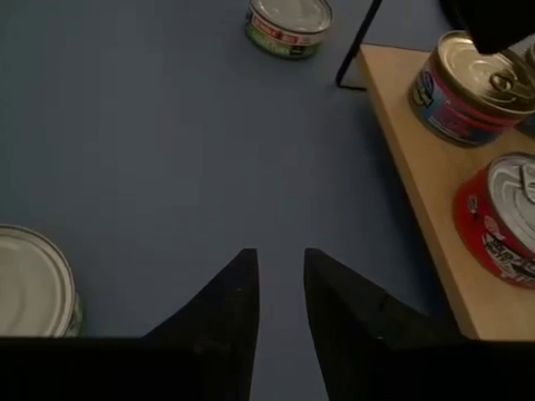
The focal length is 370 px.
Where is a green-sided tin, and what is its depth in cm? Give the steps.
Position in the image: (285, 23)
Endpoints: (245, 29), (327, 29)
Size in the image = 327 - 245 = 82 px
Physical size ≈ 7.7 cm
Distance = focal length * physical size / size in the image = 370 * 7.7 / 82 = 34.7 cm
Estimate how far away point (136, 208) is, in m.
0.246
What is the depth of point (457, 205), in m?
0.239
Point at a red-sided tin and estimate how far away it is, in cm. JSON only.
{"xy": [526, 217], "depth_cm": 21.3}
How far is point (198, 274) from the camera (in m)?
0.232
